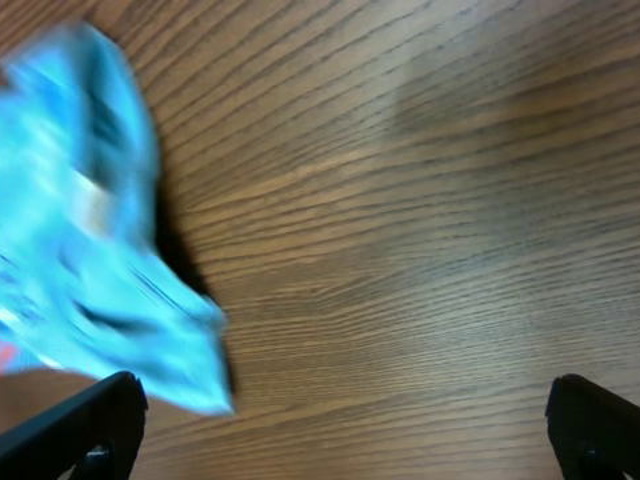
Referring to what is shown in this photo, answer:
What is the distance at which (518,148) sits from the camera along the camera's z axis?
0.629 feet

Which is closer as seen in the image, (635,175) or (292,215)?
(635,175)

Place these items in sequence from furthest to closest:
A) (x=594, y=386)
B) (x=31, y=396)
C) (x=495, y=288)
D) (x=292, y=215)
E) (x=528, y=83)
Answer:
1. (x=31, y=396)
2. (x=292, y=215)
3. (x=495, y=288)
4. (x=528, y=83)
5. (x=594, y=386)

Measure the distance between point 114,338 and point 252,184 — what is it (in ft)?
0.601

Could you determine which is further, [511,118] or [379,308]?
[379,308]

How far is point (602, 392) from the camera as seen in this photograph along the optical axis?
0.077m

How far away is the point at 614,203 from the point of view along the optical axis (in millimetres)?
187

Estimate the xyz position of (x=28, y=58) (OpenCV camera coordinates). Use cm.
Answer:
(-17.1, -10.8, 26.3)

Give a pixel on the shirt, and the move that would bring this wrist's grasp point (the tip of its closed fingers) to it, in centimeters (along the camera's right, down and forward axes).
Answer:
(56, 254), offset (-19.3, -2.5, 22.3)

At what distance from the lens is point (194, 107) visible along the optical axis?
0.243 meters

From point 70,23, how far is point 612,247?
308 mm

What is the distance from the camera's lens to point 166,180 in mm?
273

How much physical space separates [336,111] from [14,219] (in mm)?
253

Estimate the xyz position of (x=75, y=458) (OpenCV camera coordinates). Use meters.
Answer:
(-0.041, 0.037, 0.075)

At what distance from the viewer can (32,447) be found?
0.065 metres

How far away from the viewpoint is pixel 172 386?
0.351 metres

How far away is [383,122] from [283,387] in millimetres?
210

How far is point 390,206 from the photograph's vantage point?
22.7 cm
